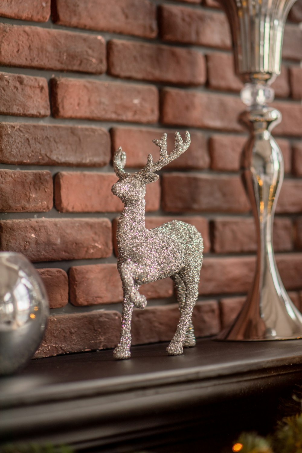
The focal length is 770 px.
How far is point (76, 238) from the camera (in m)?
1.447
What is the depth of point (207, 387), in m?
1.171
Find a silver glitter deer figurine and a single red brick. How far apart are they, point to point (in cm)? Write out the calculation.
Silver glitter deer figurine: pixel (154, 249), depth ≈ 129.4 cm
Single red brick: pixel (104, 100), depth ≈ 149.8 cm
Offset in the image plane ≈ 29.7 cm
Depth offset = 149.8 - 129.4 = 20.4 cm
Straight-line distance = √(offset in the image plane² + depth offset²) = √(29.7² + 20.4²) = 36.0 cm
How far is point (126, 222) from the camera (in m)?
1.288
